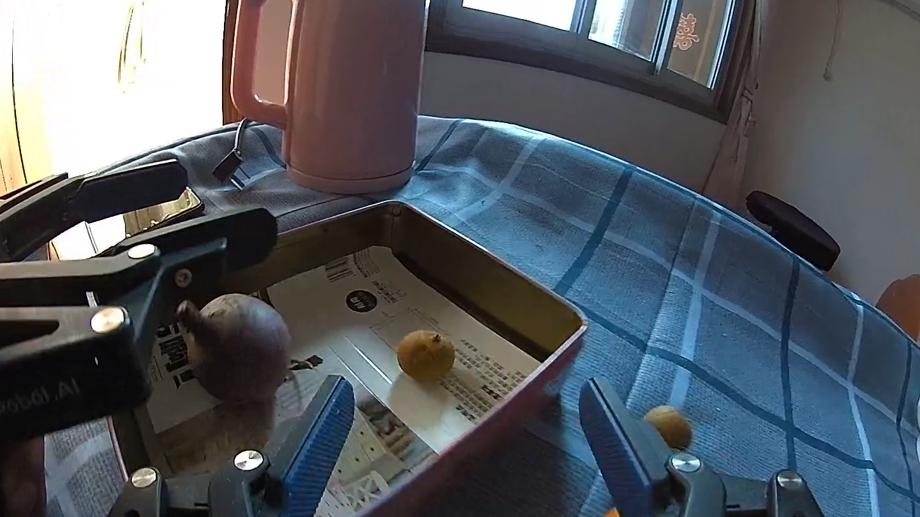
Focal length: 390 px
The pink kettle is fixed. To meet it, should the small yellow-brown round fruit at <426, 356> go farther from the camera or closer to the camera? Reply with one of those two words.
farther
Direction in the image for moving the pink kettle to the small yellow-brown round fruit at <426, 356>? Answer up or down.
down
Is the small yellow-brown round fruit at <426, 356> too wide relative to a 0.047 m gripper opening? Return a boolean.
false
